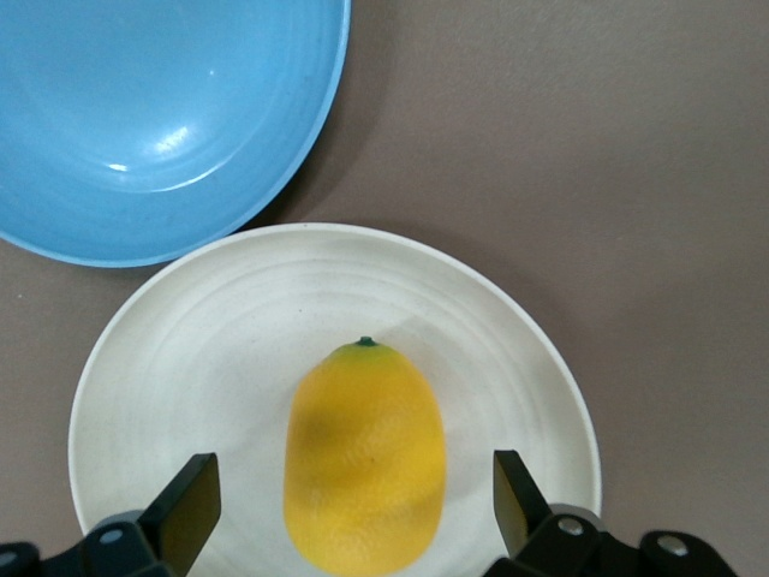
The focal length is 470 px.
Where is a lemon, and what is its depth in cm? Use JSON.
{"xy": [364, 486], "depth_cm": 15.4}
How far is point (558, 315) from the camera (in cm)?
20.2
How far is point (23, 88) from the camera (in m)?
0.192
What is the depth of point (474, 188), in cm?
19.5
